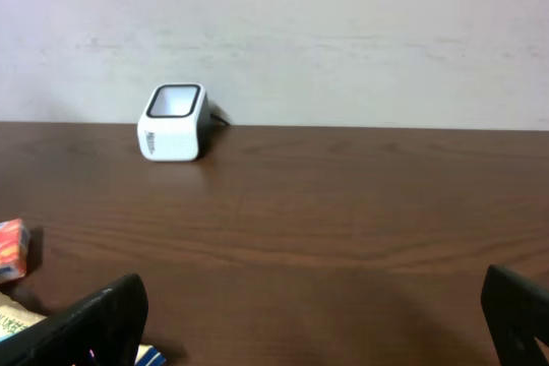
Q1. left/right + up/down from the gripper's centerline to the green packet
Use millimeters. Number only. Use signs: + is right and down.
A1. -198, +101

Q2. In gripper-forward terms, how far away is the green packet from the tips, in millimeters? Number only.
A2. 86

